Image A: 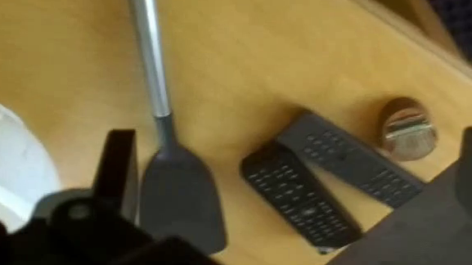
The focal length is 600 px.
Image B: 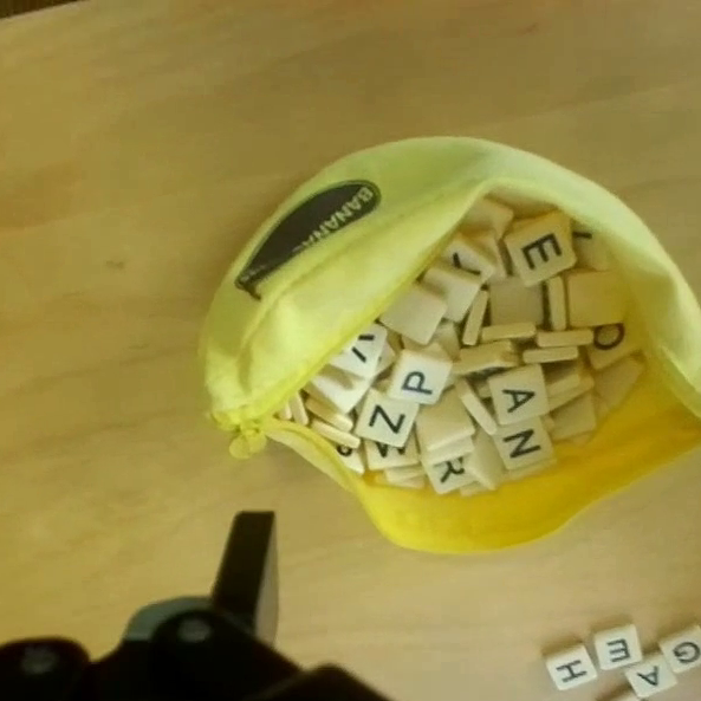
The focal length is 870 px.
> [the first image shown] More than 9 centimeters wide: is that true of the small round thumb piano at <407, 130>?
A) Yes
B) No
B
